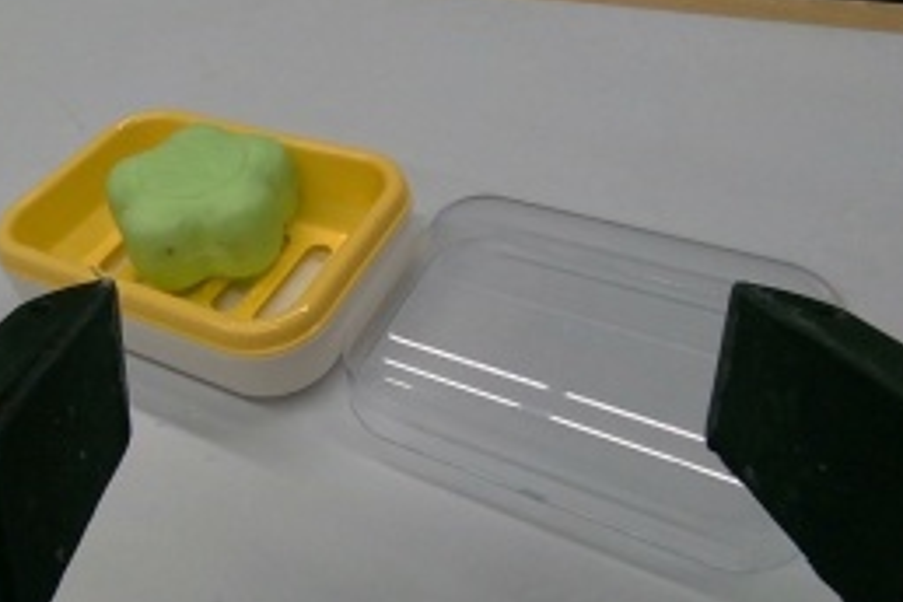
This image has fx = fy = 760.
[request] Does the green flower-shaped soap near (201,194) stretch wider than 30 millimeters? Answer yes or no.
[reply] yes
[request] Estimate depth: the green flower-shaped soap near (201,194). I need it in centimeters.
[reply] roughly 24.5 centimeters
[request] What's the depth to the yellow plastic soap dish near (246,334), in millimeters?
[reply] roughly 214 millimeters
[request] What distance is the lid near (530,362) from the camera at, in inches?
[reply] roughly 9.4 inches
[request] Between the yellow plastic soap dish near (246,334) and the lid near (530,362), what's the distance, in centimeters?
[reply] roughly 9.0 centimeters
